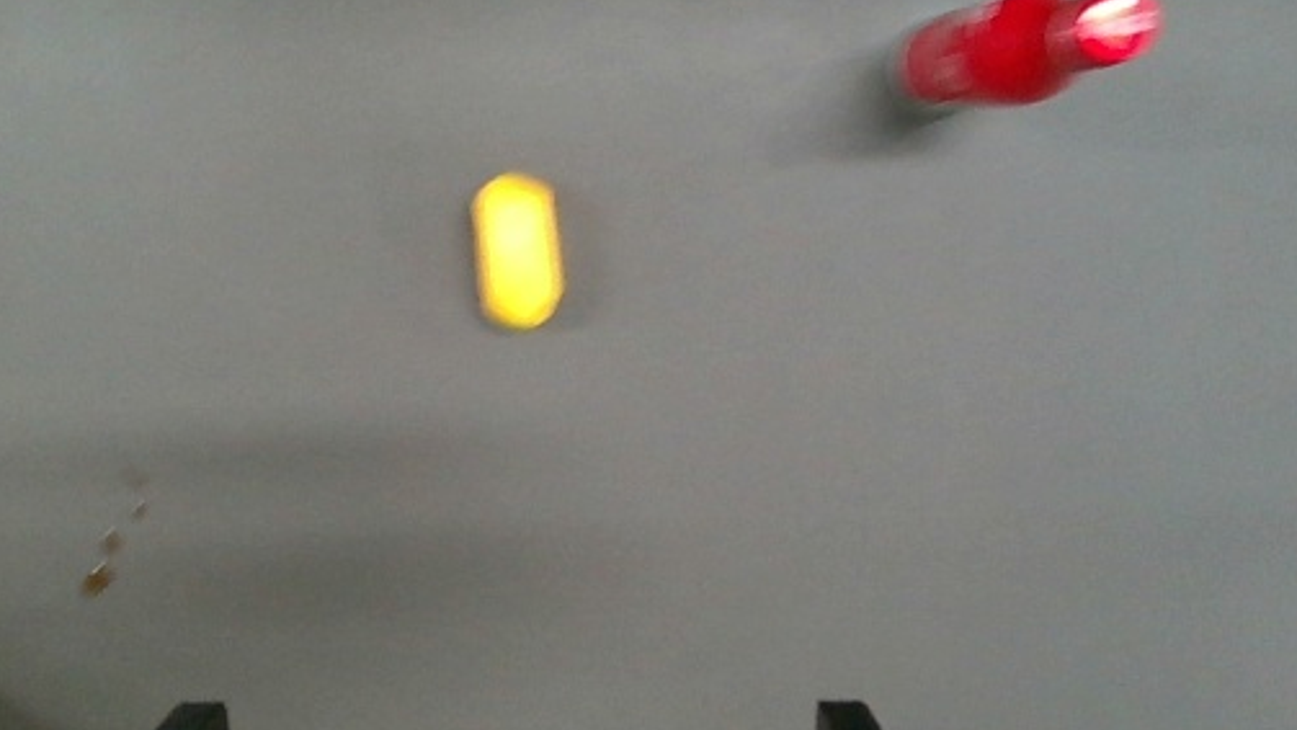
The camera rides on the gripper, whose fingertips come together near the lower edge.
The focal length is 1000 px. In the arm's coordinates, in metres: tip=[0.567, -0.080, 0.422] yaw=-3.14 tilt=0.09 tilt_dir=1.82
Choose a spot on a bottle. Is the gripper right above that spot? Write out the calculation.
Bottle: pixel (1019, 39)
Going straight down, the gripper lands at: (544, 318)
Gap right in the image ≈ 0.205 m
Gap up in the image ≈ 0.135 m
Image right, in the arm's axes = (cos(yaw), sin(yaw)) = (cos(-3.14), sin(-3.14)) = (-1.000, -0.002)
Image up, in the arm's axes = (-sin(yaw), cos(yaw)) = (0.002, -1.000)
Move = gap right × image right + gap up × image up = 0.205 × (-1.000, -0.002) + 0.135 × (0.002, -1.000) = (-0.205, -0.135) m
Goal = tip + move = (0.567, -0.080) + (-0.205, -0.135) = (0.362, -0.215) m
Distance to move = √((-0.205)² + (-0.135)²) = 0.245 m
Lined up (within 0.02 m)? 0.245 ≥ 0.02, so no
